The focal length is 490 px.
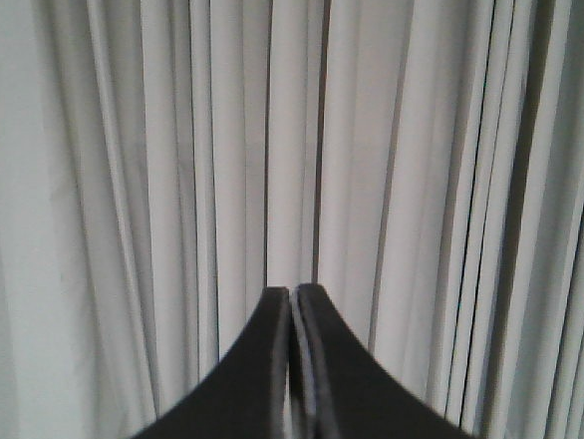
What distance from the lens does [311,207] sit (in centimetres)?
104.3

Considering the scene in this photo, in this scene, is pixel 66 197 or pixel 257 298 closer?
pixel 66 197

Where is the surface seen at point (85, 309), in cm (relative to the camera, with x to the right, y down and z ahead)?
(-40.1, 17.5, 97.1)

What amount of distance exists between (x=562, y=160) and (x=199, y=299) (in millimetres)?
805

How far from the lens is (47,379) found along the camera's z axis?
38.54 inches

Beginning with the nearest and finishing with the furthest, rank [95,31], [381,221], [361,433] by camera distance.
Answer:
[361,433] < [95,31] < [381,221]

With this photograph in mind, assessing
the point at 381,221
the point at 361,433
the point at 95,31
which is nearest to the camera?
the point at 361,433

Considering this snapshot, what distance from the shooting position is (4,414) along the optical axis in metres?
0.981

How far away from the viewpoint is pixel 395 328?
109.5 cm

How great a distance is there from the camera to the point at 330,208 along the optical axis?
3.261 feet

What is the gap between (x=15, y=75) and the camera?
844mm

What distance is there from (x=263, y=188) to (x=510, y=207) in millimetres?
512

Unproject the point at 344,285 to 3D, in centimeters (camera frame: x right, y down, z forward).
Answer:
(11.2, 14.3, 106.7)

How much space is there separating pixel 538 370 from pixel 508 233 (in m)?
0.334

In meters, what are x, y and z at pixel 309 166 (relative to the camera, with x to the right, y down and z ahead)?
(0.036, -0.110, 1.010)

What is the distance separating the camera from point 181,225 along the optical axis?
104.0 centimetres

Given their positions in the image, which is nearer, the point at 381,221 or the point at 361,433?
the point at 361,433

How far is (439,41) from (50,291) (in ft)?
2.834

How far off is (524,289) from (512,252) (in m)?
0.083

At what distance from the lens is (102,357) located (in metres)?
1.031

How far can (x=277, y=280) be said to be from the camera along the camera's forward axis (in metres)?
1.058

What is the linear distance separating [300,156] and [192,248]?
30.9cm

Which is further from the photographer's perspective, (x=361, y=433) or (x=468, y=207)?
(x=468, y=207)
